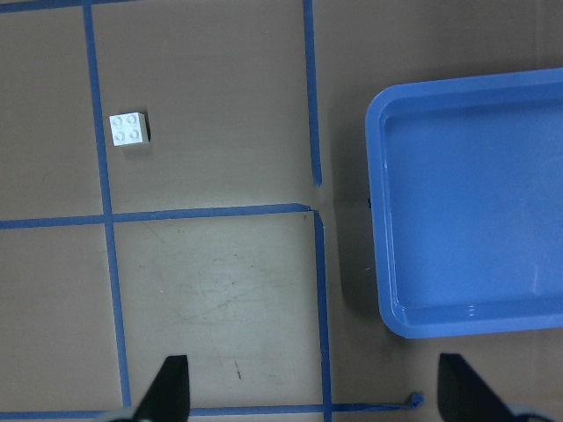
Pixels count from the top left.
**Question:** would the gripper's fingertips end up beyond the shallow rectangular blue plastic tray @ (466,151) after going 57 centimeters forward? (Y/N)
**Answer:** Y

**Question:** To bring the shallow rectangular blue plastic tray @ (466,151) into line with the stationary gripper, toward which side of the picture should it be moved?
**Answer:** left

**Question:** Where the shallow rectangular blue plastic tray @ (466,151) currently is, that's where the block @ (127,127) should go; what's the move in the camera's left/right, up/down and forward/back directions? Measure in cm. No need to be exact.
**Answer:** right 37; down 3; forward 0

